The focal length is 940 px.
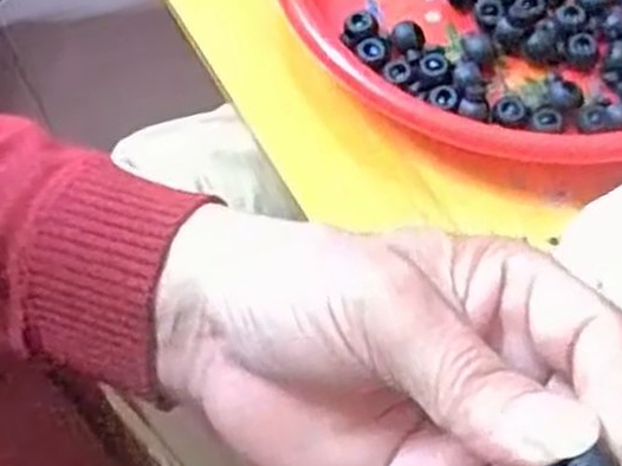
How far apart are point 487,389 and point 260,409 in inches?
3.01

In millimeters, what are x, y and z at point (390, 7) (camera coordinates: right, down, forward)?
(38, -107, 438)

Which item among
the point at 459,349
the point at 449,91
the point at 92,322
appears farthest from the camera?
the point at 449,91

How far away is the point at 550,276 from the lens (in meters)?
0.247

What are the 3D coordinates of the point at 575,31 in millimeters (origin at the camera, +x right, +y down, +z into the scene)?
(118, -90, 408)

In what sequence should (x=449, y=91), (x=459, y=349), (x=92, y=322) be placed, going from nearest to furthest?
(x=459, y=349) → (x=92, y=322) → (x=449, y=91)

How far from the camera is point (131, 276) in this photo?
30.6 centimetres

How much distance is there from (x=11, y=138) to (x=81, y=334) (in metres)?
0.068

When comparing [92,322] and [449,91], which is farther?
[449,91]

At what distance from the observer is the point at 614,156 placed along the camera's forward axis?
0.365m

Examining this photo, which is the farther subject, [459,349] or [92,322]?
[92,322]

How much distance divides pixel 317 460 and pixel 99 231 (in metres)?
0.097

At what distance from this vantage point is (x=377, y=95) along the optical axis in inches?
15.04

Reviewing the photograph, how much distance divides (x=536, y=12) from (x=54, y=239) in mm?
237

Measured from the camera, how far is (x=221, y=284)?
0.864ft

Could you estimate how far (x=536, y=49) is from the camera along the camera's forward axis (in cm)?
40.6

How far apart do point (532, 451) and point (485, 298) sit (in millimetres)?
55

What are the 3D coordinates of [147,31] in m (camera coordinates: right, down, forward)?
(-0.184, -0.228, 1.069)

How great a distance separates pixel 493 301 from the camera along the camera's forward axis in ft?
0.815

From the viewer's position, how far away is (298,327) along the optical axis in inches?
9.36

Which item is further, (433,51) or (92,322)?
(433,51)

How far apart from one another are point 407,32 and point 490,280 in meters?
0.193

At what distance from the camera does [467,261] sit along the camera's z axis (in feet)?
0.830
